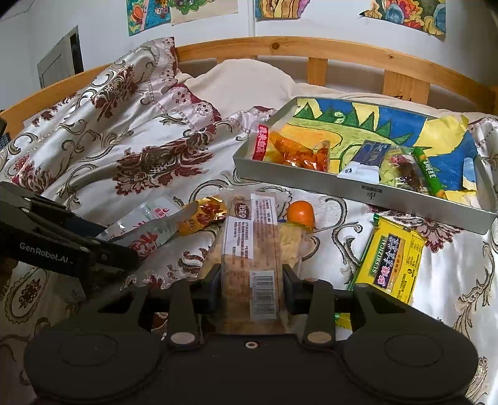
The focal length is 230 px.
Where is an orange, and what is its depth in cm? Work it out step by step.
Position in the image: (300, 213)
Opposite edges: (287, 208), (314, 217)
Apparent span = √((314 − 287)² + (217 − 208)²) = 28 px
True span ≈ 2.8 cm
Depth = focal length × true span / apparent span = 230 × 2.8 / 28 = 23.0 cm
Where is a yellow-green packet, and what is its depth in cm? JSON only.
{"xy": [392, 258], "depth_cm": 16.2}
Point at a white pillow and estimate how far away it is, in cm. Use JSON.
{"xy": [249, 81], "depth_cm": 47.8}
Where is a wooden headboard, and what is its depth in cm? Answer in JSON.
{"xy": [311, 50], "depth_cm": 44.6}
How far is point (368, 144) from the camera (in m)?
0.309
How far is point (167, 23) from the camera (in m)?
0.564
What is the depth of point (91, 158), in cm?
29.6
